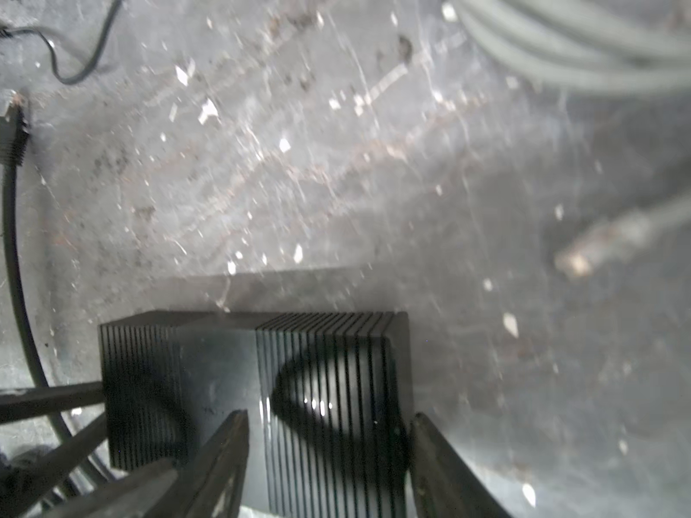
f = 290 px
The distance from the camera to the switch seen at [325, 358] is 0.094 metres.
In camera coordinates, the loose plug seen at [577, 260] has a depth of 0.091 metres.
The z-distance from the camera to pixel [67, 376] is 0.181 metres.
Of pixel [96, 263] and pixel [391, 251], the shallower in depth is pixel [391, 251].
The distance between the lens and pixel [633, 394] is 0.097 metres.
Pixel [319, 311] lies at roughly 0.126 metres from the camera.
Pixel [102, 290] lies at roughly 0.167 metres from the camera.
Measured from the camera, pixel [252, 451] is 0.107 metres away.
